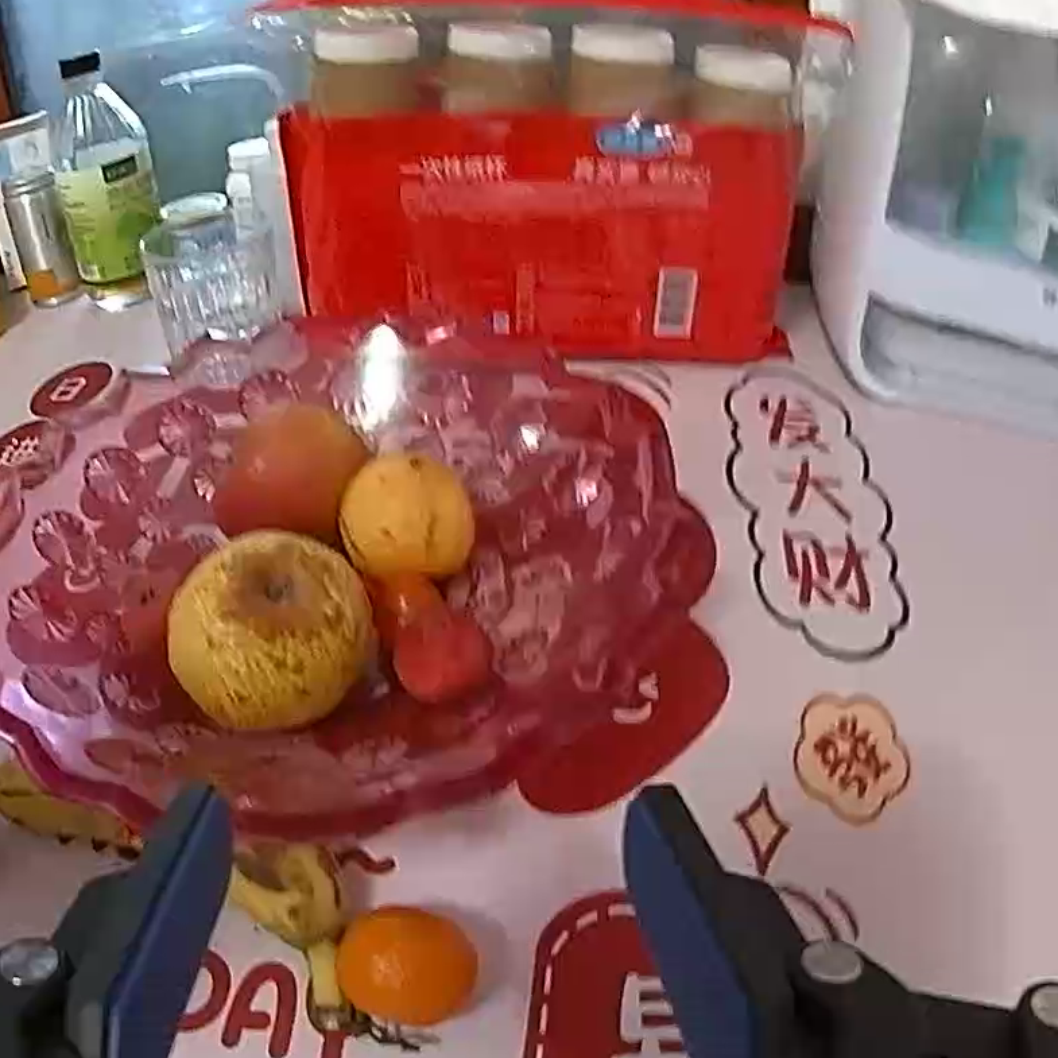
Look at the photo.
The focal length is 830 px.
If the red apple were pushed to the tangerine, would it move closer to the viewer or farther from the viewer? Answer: closer
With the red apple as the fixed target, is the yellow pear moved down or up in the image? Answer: up
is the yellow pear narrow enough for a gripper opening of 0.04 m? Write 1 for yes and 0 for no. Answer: 0
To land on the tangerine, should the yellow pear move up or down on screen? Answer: down
